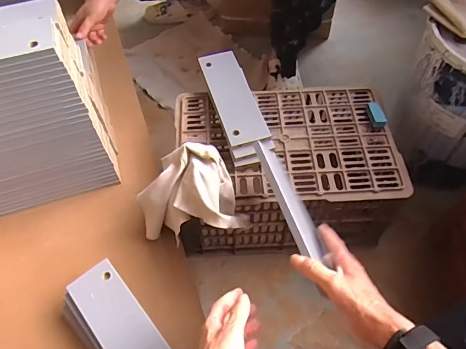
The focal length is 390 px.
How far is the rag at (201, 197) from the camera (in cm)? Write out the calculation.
Edge pixels: (140, 206), (231, 180)
Actual size ≈ 17.8 cm
Size in pixels = √((231 − 140)² + (206 − 180)²) = 95 px
Depth = focal length × actual size / size in pixels = 390 × 17.8 / 95 = 73.1 cm
